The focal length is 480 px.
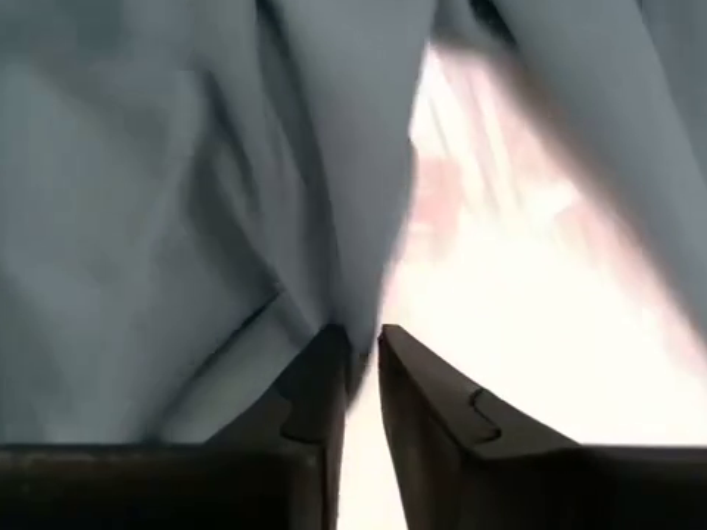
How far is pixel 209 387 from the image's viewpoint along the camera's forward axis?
13.7 cm

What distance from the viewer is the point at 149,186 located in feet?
0.41

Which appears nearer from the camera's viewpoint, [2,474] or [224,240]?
[2,474]

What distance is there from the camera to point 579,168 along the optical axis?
147mm

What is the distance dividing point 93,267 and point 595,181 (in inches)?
5.84

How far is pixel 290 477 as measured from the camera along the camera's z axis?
0.04 metres

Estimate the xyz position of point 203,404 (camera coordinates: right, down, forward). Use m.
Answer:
(-0.044, 0.041, 0.136)

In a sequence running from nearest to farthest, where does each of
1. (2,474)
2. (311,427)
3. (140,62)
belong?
(2,474) → (311,427) → (140,62)

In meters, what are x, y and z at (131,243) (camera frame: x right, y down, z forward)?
(-0.061, -0.006, 0.126)

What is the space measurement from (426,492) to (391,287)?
0.240ft

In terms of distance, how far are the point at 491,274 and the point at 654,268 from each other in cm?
5.5

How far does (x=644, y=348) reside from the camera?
0.17m

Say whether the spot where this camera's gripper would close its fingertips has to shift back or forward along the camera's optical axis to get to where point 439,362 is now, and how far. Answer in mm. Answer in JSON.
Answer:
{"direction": "back", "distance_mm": 25}

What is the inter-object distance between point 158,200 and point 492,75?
0.320 feet

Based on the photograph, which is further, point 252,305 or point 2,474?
point 252,305

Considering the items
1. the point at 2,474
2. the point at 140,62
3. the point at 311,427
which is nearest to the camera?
the point at 2,474

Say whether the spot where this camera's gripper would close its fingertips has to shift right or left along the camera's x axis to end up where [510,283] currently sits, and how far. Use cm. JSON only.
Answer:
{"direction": "right", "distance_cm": 4.7}

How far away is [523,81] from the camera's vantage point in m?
0.14

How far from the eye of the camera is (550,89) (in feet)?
0.45

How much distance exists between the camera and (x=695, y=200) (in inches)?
5.95

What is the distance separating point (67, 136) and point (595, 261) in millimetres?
159

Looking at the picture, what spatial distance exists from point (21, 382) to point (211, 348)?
56 mm

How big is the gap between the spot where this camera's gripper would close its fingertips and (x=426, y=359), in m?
0.03

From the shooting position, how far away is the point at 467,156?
138mm

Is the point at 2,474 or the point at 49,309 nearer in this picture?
the point at 2,474

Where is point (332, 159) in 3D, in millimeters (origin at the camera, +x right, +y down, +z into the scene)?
(-6, -28, 125)

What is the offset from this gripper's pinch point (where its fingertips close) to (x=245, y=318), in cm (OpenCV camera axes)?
(-3.3, -0.3, 2.7)
